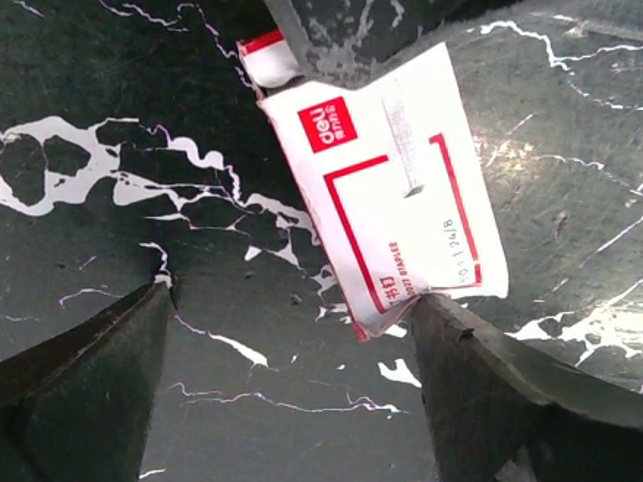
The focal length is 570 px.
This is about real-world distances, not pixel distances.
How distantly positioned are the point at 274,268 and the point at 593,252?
85mm

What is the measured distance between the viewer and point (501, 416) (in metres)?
0.089

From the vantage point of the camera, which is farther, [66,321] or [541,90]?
[66,321]

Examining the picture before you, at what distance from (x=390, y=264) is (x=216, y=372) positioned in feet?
0.211

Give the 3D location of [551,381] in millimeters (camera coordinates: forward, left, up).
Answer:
(86, -34, -21)

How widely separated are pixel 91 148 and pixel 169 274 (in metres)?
0.038

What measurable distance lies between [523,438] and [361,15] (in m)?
0.064

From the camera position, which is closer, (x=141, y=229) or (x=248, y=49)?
(x=248, y=49)

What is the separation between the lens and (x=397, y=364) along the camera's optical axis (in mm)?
169

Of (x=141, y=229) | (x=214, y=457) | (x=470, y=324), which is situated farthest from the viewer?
(x=214, y=457)

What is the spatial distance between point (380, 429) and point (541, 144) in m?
0.100

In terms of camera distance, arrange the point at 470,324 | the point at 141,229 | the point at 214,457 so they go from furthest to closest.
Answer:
the point at 214,457
the point at 141,229
the point at 470,324

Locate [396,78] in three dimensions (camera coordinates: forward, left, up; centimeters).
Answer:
(11.5, -1.5, 3.3)

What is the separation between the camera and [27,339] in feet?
0.505

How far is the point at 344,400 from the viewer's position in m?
0.175

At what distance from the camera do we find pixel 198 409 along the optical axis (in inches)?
6.76

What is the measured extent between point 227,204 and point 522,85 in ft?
0.243

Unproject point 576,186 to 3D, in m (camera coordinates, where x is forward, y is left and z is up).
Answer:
(0.145, -0.064, 0.014)

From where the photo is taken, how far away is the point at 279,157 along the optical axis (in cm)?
13.4

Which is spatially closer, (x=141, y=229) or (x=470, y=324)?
(x=470, y=324)

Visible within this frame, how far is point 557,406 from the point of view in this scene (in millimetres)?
73

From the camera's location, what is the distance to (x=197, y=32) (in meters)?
0.118

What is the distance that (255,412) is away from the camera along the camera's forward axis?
0.174 meters
